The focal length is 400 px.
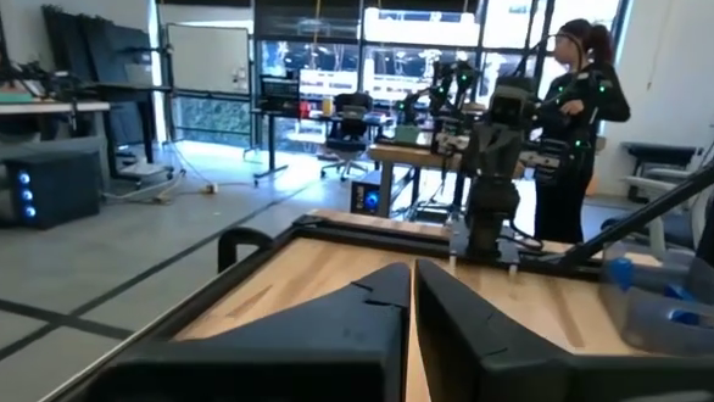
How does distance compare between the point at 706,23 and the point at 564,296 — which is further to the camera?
the point at 706,23

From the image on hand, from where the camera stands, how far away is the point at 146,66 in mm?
4466

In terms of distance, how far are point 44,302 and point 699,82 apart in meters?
5.192

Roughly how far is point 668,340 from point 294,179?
168.23 inches

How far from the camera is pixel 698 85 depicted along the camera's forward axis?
349.1 cm

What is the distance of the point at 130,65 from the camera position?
4.343 m

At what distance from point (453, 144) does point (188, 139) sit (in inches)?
194.94

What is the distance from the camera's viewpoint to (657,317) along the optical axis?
0.474 m

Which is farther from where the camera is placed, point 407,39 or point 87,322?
point 407,39

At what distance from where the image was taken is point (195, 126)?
4879 mm

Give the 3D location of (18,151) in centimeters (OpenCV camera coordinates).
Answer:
(-240.6, -35.1, 290.5)

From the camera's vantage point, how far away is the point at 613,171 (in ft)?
12.693

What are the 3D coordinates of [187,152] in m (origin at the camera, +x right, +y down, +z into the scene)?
(-2.067, -0.586, 4.912)

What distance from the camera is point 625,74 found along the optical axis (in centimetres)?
366.7

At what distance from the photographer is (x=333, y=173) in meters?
4.666

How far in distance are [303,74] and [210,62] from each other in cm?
110.9

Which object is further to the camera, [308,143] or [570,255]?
[308,143]
